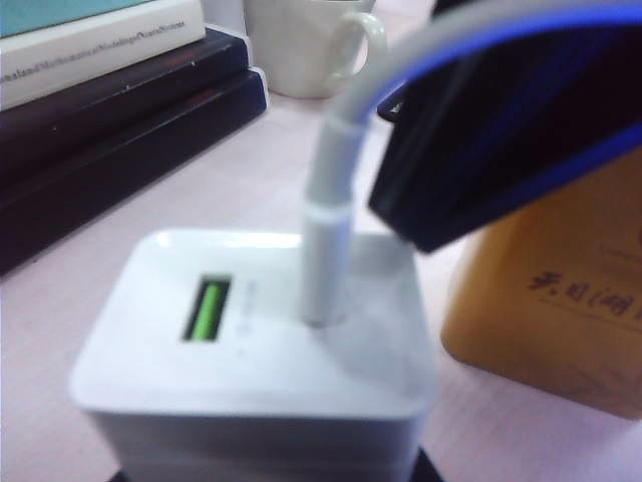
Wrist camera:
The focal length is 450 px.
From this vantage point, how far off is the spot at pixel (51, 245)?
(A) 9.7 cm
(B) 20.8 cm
(B)

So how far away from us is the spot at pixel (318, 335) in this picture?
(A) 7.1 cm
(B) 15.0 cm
(A)

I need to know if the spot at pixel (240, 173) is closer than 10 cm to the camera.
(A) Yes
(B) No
(B)

